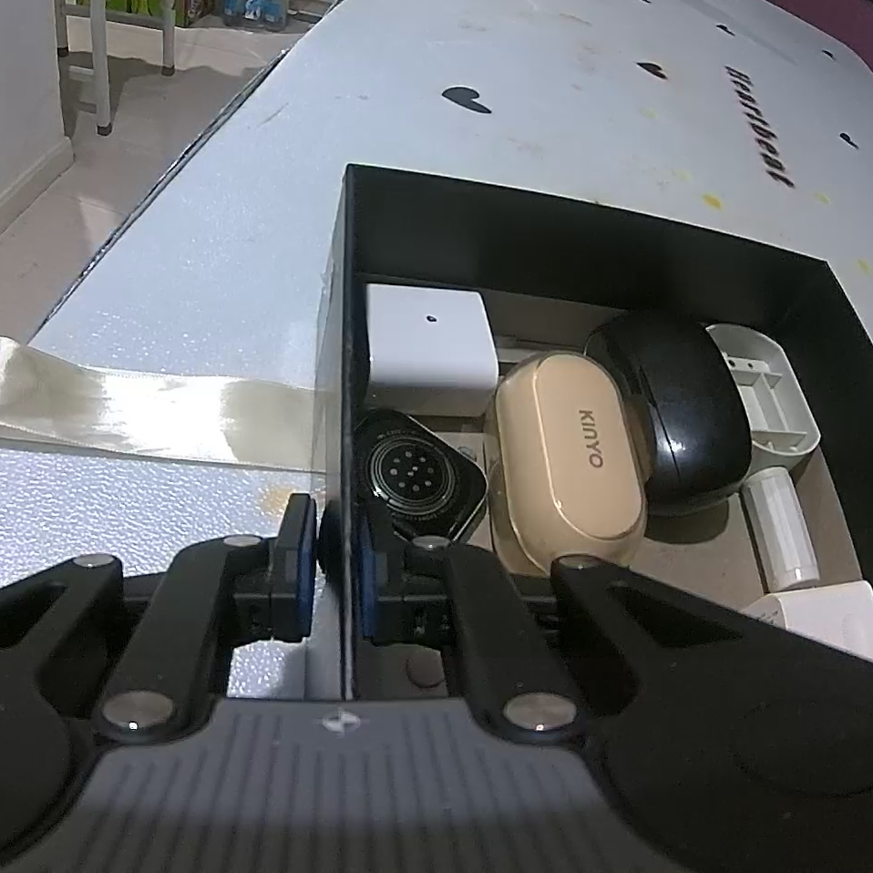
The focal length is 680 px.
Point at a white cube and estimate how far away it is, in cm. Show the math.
Position in the image: (428, 341)
Edges: (426, 421), (436, 289)
Span in the image = √((436 − 426)² + (421 − 289)²) = 132 px
True span ≈ 4.5 cm
Distance from the camera = focal length × true span ÷ span in the image = 680 × 4.5 ÷ 132 = 23.2 cm
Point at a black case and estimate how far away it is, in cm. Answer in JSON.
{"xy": [674, 405], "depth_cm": 20.4}
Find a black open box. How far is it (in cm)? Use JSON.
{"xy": [579, 242], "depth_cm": 22.1}
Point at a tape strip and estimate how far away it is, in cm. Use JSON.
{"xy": [132, 409], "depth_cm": 21.0}
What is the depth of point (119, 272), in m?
0.25
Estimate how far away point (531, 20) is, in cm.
49.9
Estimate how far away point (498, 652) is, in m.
0.07
